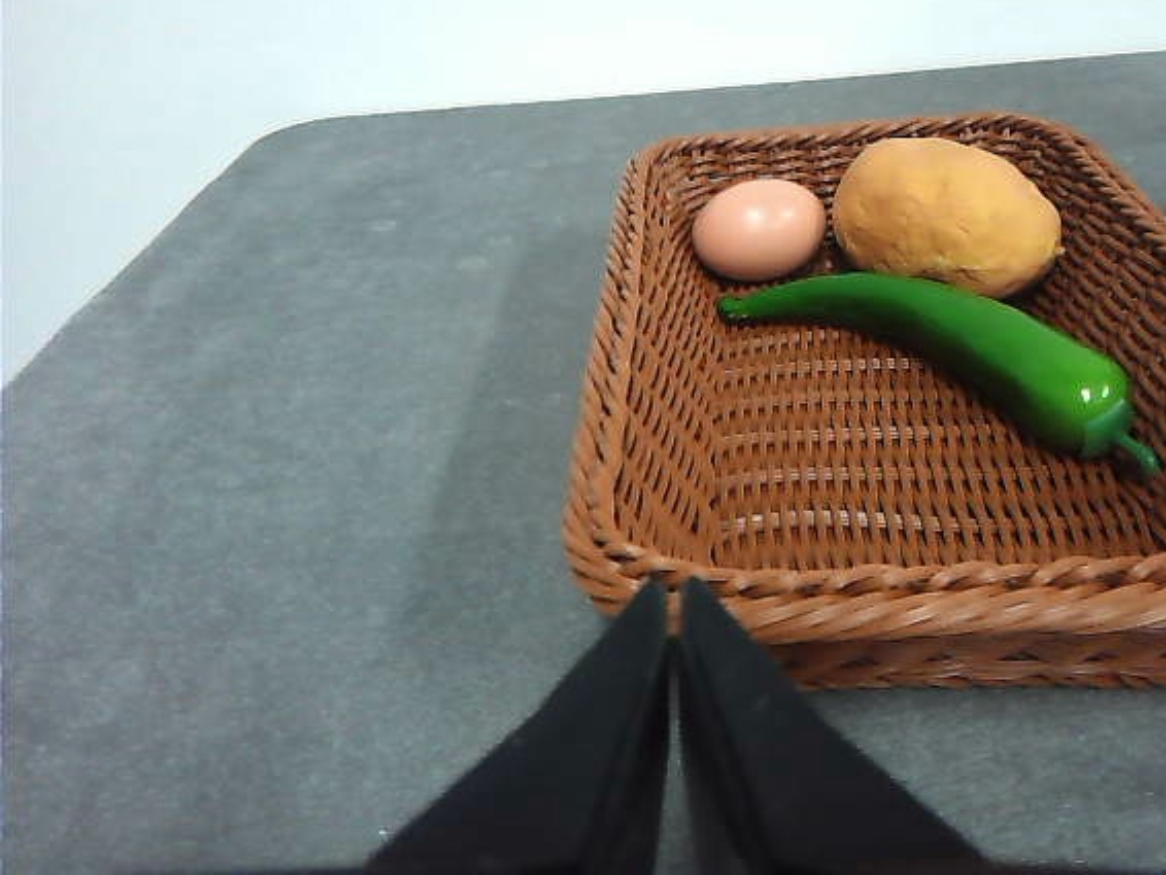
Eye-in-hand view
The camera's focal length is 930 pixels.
From this vantage point, how far off is the green pepper at (969, 346) (centimetres)? Write "None" for anything that's not in the picture.
Answer:
Approximately 32 cm
